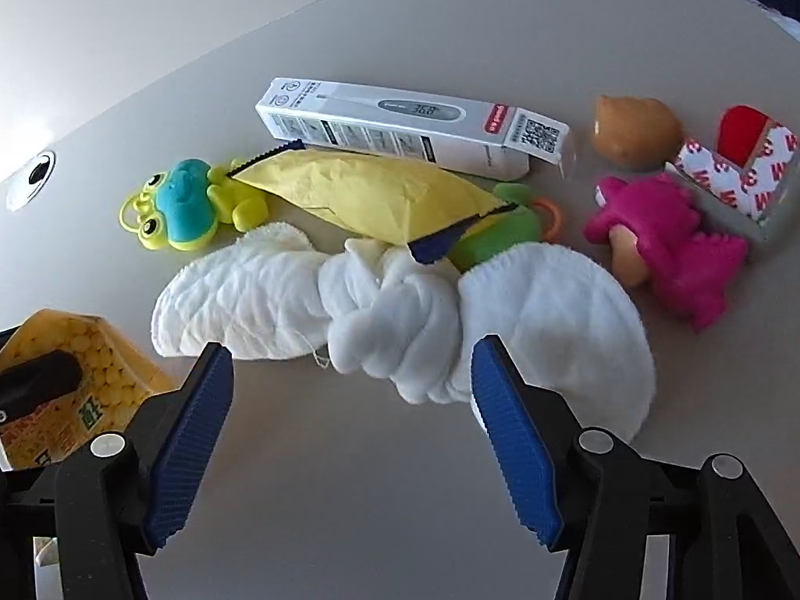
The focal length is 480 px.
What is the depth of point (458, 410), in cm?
16.5
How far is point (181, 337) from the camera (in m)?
0.20
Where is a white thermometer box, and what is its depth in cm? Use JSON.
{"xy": [405, 126], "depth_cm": 21.7}
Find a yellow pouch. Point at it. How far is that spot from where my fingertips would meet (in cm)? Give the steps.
Where the fingertips would meet: at (354, 360), depth ≈ 12.9 cm
Yellow pouch: at (366, 191), depth ≈ 16.5 cm
Forward = object depth - fingertip depth = 16.5 - 12.9 = 3.6 cm
Right of the fingertips ≈ 0.4 cm
Down from the fingertips ≈ -4.9 cm
Total distance = √(forward² + right² + down²) = √(3.6² + 0.4² + (-4.9)²) = 6.1 cm
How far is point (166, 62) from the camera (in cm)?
36.6
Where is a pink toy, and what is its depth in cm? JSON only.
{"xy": [663, 236], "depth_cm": 14.2}
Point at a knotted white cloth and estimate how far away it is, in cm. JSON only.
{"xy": [396, 321], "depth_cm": 14.1}
